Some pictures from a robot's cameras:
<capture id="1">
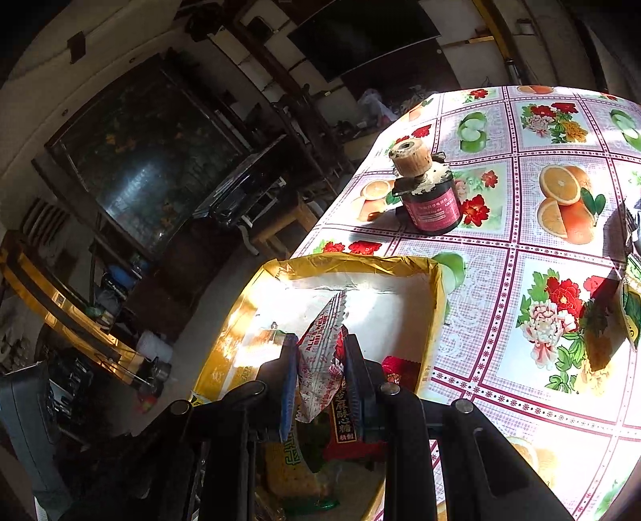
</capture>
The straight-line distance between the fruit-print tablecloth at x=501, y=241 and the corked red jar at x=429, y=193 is 3.1in.
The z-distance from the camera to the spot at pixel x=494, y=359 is 4.9in.
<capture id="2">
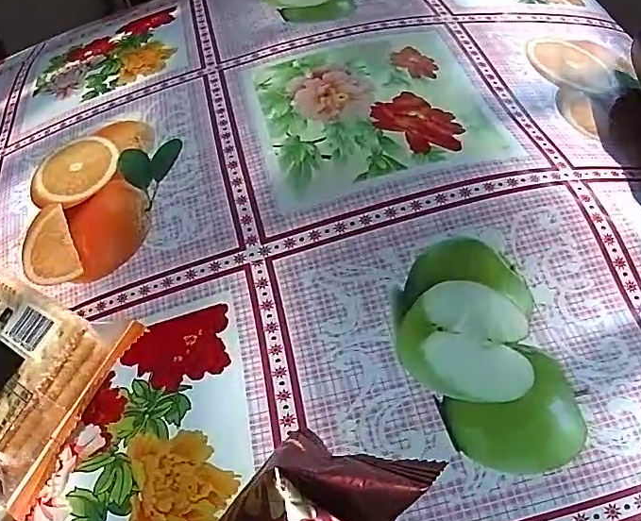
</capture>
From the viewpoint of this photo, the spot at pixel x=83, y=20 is 79.8in away.
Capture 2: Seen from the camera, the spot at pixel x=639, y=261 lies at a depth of 7.3in.
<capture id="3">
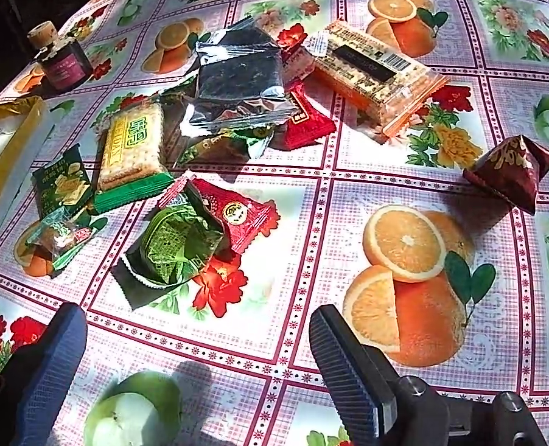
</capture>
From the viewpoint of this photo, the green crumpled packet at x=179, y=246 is 7.7in away.
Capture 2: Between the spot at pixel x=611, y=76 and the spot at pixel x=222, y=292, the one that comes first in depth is the spot at pixel x=222, y=292.
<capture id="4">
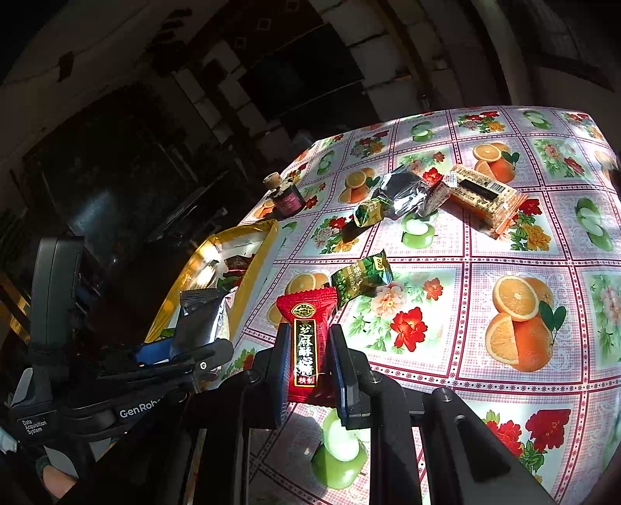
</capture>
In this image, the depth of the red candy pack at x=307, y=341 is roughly 4.1in.
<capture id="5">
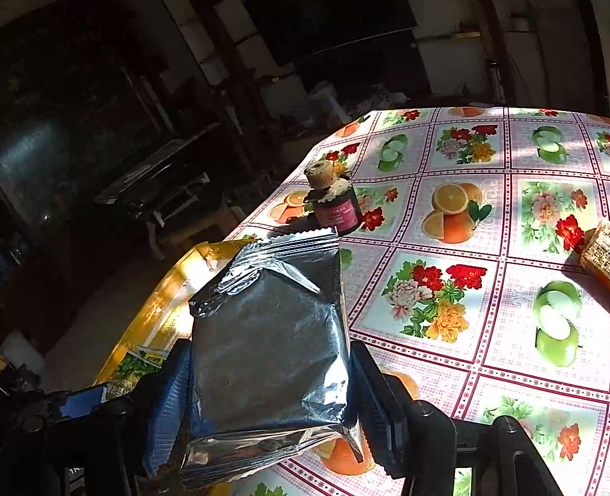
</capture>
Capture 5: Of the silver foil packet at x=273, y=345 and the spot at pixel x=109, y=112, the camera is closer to the silver foil packet at x=273, y=345.
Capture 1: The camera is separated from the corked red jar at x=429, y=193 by 7.4in.
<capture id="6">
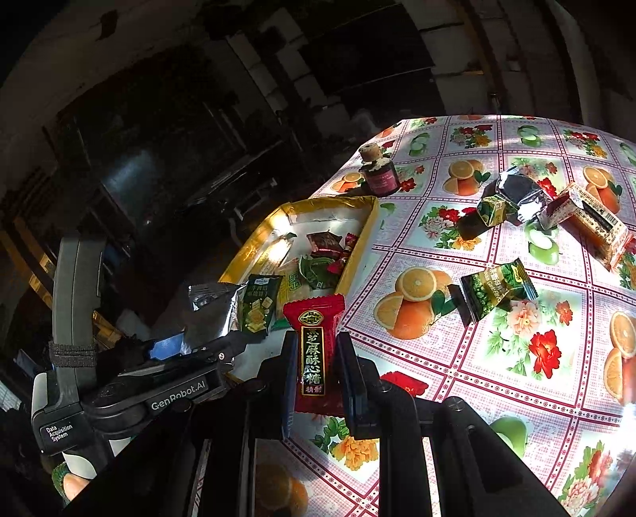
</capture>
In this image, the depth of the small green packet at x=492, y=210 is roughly 8.6in.
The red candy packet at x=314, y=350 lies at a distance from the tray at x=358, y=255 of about 7.1in.
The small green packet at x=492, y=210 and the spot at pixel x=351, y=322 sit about 8.2in from each other.
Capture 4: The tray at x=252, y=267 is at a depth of 13.0in.
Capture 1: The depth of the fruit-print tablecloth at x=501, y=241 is 6.6in.
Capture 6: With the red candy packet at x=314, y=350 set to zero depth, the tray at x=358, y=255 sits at 6.4in.
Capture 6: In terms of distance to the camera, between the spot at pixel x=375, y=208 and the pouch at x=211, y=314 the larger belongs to the spot at pixel x=375, y=208.
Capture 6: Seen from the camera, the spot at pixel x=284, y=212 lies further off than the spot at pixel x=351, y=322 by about 7.3in.
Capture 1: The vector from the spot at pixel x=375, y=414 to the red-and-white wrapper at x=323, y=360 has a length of 1.7in.
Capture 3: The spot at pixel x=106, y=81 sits 15.0in from the camera.
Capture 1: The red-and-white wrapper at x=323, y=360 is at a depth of 4.3in.
